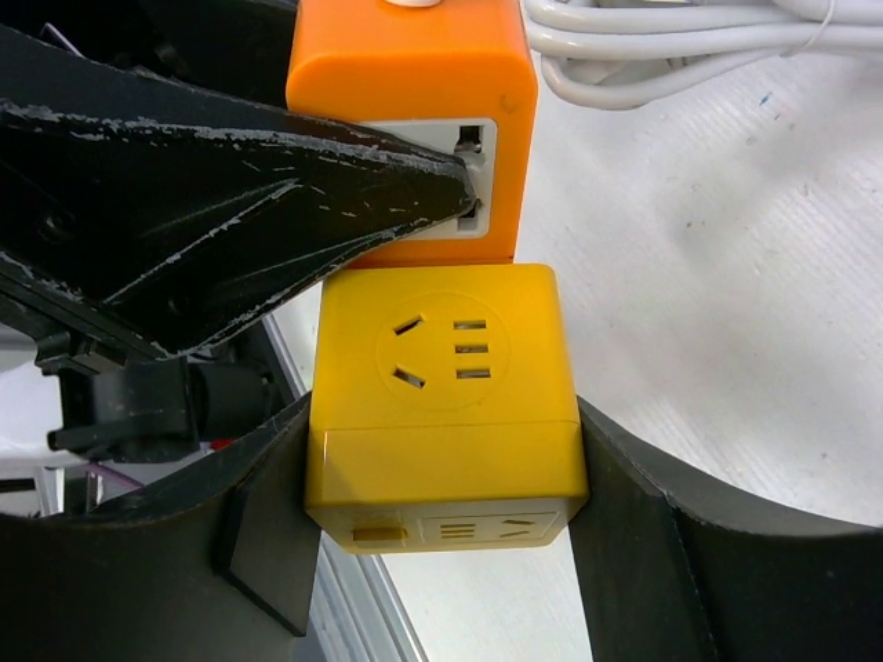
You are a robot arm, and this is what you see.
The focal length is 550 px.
Input: Rotate this image 180 degrees: would the orange socket block at (x=439, y=76) then appear higher than the yellow cube plug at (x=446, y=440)?
Output: no
Input: Cutting away the image from the top down, is the orange socket block at (x=439, y=76) gone before the yellow cube plug?
Output: yes
